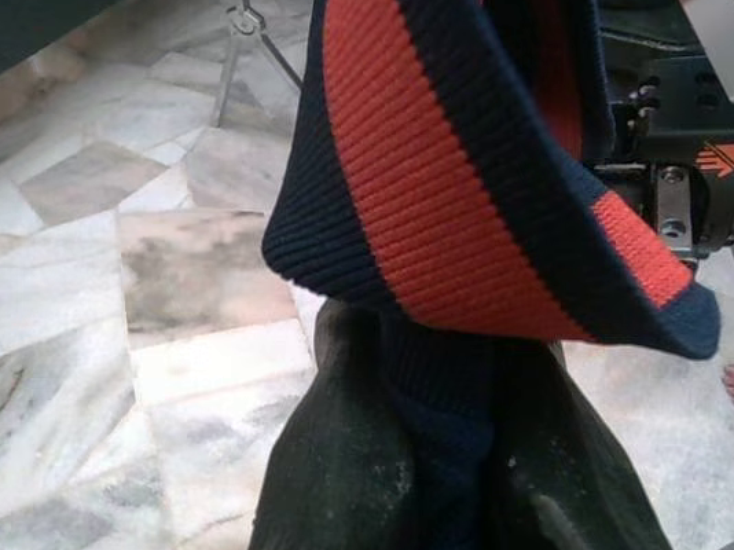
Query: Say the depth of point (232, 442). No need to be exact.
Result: approximately 857 mm
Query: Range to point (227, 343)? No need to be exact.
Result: approximately 966 mm
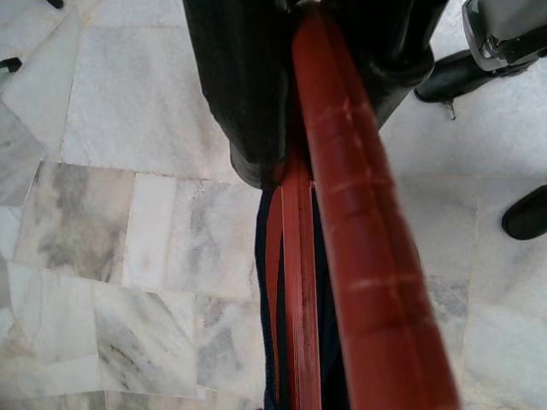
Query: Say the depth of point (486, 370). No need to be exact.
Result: approximately 672 mm
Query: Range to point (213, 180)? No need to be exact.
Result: approximately 743 mm
